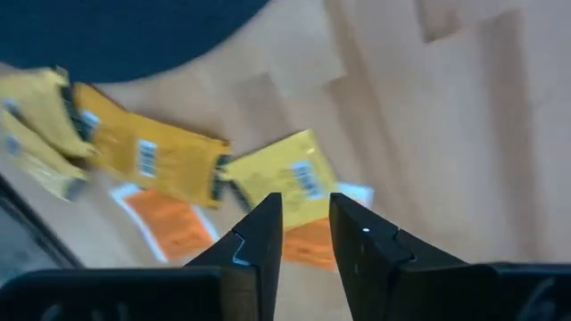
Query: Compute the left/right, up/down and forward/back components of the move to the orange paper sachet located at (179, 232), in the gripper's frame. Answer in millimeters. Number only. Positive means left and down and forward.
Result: 102, 93, 118
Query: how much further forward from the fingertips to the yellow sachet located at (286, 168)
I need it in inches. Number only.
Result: 3.7
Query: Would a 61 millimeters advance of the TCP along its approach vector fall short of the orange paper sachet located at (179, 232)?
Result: Yes
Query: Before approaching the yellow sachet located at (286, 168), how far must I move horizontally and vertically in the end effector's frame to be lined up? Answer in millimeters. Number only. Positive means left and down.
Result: 9, 23
